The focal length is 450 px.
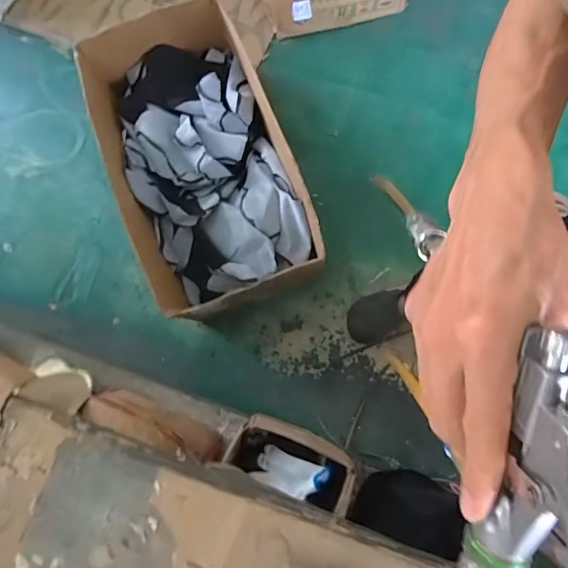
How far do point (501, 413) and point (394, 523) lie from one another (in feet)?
3.543

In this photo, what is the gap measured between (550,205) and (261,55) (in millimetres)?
1577

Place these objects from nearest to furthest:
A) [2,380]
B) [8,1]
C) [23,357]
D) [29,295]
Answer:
[2,380] < [23,357] < [29,295] < [8,1]

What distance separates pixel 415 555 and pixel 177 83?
4.338 ft

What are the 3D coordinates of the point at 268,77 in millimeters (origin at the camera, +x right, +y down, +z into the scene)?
(-52, -710, 1514)

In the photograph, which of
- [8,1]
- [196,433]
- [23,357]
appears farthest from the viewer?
[8,1]

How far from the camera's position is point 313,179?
4.822 feet

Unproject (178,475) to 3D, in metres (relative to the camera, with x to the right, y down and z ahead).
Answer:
(-0.142, 0.259, 0.649)

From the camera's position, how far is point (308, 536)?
619mm

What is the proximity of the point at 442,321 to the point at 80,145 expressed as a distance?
5.233 ft

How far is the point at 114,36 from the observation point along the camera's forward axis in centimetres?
129.3

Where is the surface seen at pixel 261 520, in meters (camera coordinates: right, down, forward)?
(-0.027, 0.309, 0.621)

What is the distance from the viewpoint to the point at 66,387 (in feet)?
3.729

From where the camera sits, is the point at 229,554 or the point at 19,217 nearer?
the point at 229,554

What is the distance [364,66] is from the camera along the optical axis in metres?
1.566

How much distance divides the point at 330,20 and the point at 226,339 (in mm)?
1117

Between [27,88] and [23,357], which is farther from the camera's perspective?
[27,88]

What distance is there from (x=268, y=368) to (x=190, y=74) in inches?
36.68

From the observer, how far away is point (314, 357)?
1.386 m

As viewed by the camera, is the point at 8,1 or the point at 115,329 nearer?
the point at 115,329

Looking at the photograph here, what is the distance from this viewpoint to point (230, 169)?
132.4 centimetres

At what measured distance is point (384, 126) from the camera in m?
1.526

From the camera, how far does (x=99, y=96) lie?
1292mm
